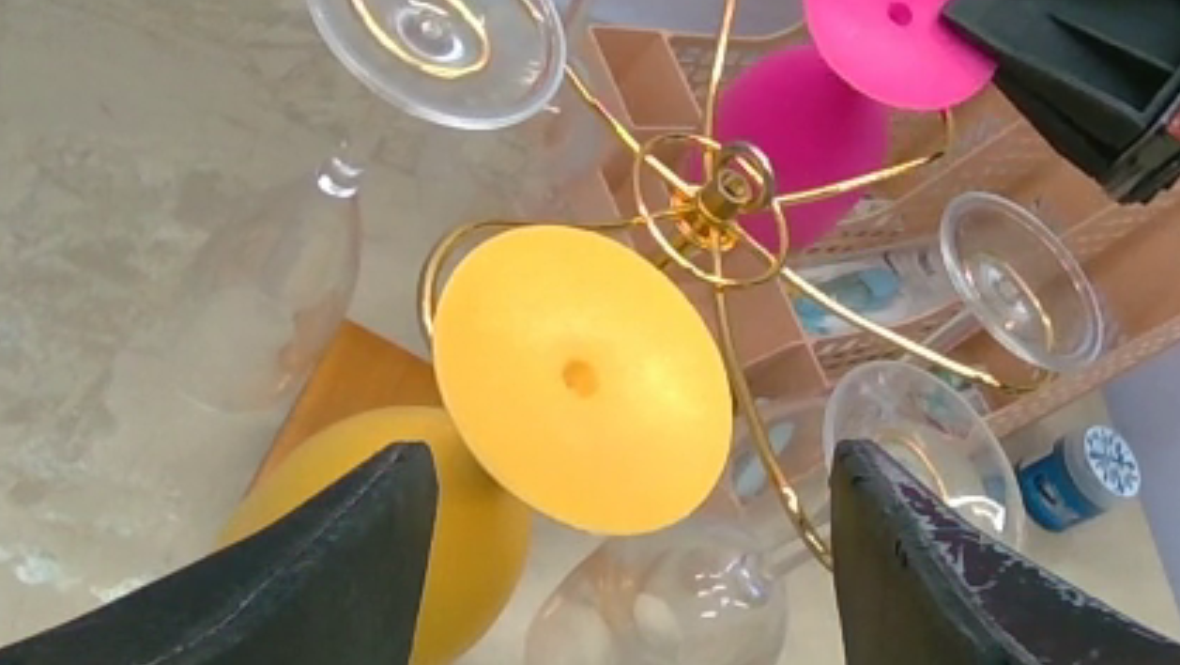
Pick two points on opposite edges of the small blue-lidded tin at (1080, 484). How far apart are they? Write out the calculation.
Physical span ≈ 5.9 cm
Endpoints: (1059, 441), (1095, 514)
Span in the image = √((1095 - 1059)² + (514 - 441)²) = 81 px
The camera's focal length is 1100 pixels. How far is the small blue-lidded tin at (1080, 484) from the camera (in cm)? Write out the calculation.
Distance from the camera = focal length · physical span / span in the image = 1100 · 5.9 / 81 = 80.1 cm
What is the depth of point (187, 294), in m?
0.568
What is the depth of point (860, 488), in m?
0.126
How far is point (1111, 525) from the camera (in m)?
0.902
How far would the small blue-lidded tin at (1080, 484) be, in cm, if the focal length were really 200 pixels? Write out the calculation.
Distance from the camera = focal length · physical span / span in the image = 200 · 5.9 / 81 = 14.6 cm
